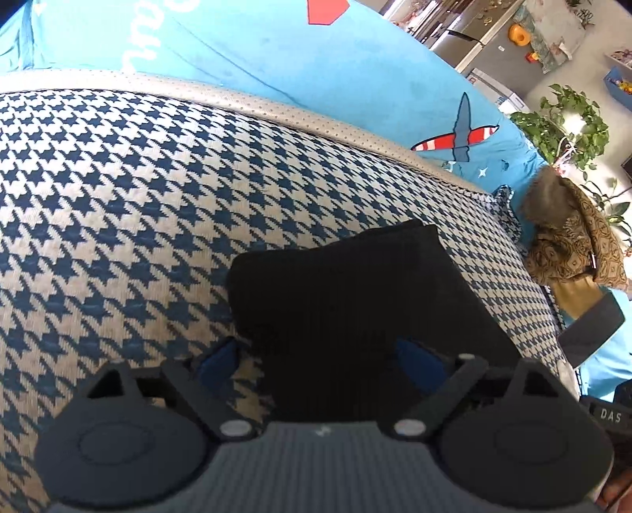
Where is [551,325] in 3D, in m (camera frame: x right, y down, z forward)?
(0.402, 0.094, 0.397)

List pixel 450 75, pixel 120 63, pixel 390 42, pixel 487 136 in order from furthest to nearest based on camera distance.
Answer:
pixel 487 136, pixel 450 75, pixel 390 42, pixel 120 63

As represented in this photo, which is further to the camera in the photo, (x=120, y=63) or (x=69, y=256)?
(x=120, y=63)

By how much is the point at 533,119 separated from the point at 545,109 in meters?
0.156

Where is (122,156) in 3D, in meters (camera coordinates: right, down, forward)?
(-0.145, -0.084, 0.165)

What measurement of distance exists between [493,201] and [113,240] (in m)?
0.640

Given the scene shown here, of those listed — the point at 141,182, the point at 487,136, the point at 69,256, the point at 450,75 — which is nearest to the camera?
the point at 69,256

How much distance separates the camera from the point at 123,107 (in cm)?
18.5

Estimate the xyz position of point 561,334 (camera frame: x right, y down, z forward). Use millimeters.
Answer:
(422, 109, 387)

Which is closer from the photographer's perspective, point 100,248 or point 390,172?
point 100,248

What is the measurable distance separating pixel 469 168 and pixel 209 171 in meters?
0.469

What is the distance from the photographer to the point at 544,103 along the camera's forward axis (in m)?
1.036

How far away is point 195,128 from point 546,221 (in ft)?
1.914

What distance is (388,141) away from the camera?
14.74 inches

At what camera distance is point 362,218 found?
26.3 centimetres

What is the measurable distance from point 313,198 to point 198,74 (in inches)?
7.66

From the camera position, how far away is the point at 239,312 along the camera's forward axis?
148 millimetres

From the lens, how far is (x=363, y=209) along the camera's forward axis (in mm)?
273

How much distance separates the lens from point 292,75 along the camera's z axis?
0.280 metres

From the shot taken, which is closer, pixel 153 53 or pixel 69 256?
pixel 69 256

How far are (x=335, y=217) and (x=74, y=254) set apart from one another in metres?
0.198

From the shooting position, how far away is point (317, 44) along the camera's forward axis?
10.30 inches

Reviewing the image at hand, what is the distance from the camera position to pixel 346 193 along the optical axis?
27.2cm
